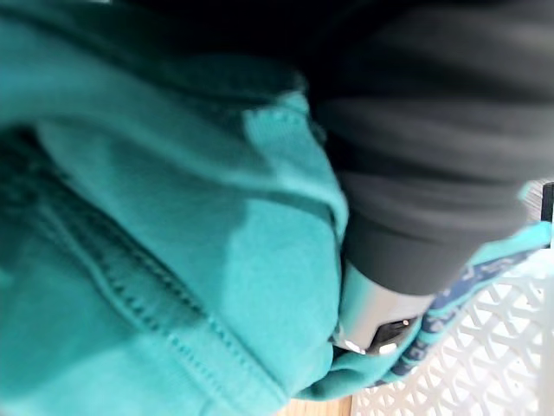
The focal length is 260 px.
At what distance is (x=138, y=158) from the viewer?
55 mm

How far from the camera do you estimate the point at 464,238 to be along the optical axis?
68 millimetres

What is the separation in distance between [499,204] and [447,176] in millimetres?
17

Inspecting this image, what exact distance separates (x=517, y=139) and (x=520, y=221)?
0.081ft

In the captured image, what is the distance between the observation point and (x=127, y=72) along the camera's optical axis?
0.054 m

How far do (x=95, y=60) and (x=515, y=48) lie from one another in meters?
0.079

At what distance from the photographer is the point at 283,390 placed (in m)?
0.072

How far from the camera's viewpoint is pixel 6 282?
4.7 cm

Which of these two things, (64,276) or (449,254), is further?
(449,254)

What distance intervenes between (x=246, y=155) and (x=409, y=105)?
3.8 centimetres

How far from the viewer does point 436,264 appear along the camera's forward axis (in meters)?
0.073

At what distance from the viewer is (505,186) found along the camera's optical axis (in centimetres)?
6.4

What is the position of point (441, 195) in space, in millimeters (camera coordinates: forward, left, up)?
(64, -39, 5)

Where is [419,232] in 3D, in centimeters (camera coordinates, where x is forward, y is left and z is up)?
(6.8, -3.5, -0.4)

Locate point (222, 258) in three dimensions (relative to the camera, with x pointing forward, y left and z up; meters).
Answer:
(0.061, 0.014, -0.010)

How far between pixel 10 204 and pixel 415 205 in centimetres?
8.6

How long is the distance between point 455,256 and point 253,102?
0.218ft

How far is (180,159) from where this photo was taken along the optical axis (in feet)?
0.184

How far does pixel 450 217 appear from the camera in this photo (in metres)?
0.066
